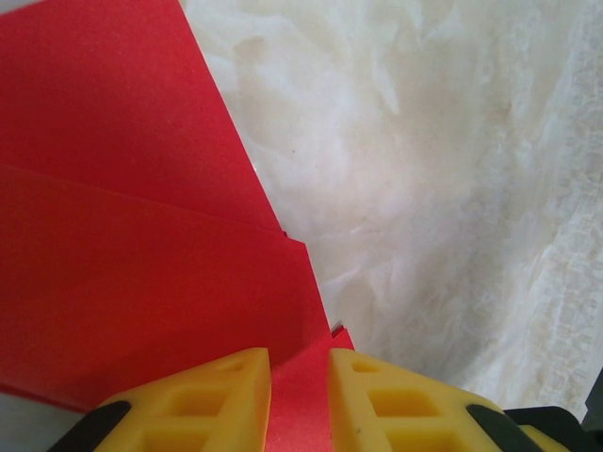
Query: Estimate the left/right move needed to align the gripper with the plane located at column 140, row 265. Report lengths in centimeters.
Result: For the plane located at column 140, row 265: 3.0 centimeters left.
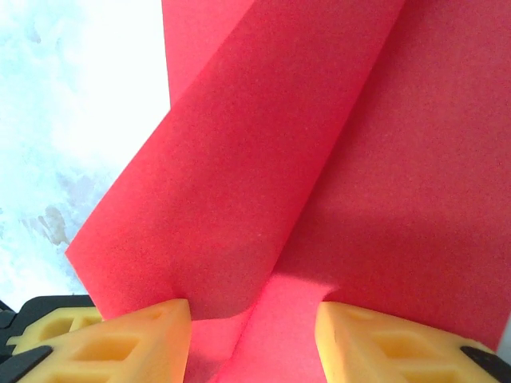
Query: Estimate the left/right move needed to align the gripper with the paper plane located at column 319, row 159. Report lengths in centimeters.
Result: For the paper plane located at column 319, row 159: 1.5 centimeters right.
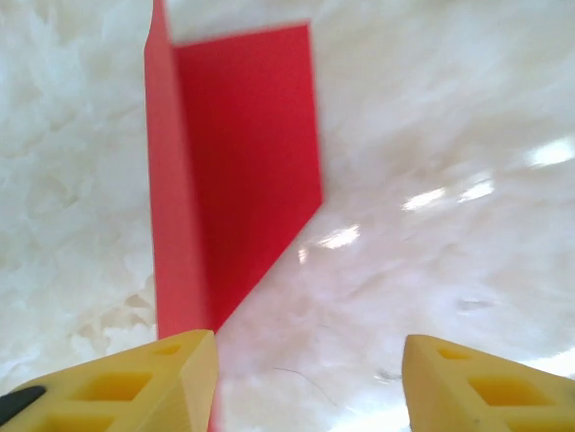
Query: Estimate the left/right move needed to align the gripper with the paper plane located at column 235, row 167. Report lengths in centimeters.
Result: For the paper plane located at column 235, row 167: 4.0 centimeters left.
